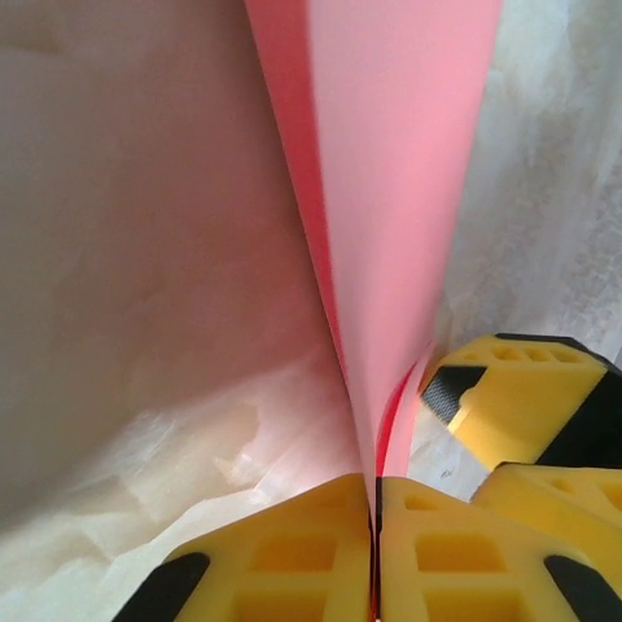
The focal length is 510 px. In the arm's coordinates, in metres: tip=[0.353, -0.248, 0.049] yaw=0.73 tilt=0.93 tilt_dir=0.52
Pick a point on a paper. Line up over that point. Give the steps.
Paper: pixel (381, 195)
Where the gripper would land: (253, 418)
Gap right in the image ≈ 0.038 m
Gap up in the image ≈ 0.040 m
Image right, in the arm's axes = (cos(yaw), sin(yaw)) = (cos(0.73), sin(0.73)) = (0.745, 0.667)
Image up, in the arm's axes = (-sin(yaw), cos(yaw)) = (-0.667, 0.745)
Move = gap right * image right + gap up * image up = 0.038 * (0.745, 0.667) + 0.040 * (-0.667, 0.745) = (0.002, 0.055) m
Target = tip + move = (0.353, -0.248) + (0.002, 0.055) = (0.355, -0.193) m
Length of the move = sqrt(0.002^2 + 0.055^2) = 0.055 m
Already lined up (within 0.02 m)? 0.055 >= 0.02, so no
